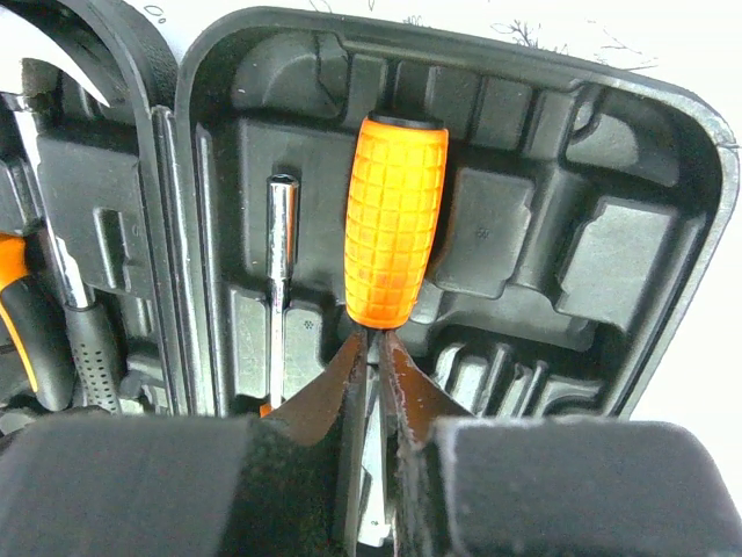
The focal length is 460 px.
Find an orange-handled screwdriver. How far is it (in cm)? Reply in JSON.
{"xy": [400, 151], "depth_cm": 11.7}
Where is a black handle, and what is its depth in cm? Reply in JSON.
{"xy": [31, 319], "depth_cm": 18.5}
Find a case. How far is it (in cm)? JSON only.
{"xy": [594, 174], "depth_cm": 13.0}
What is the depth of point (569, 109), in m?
0.123
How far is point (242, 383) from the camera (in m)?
0.180
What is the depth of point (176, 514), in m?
0.030
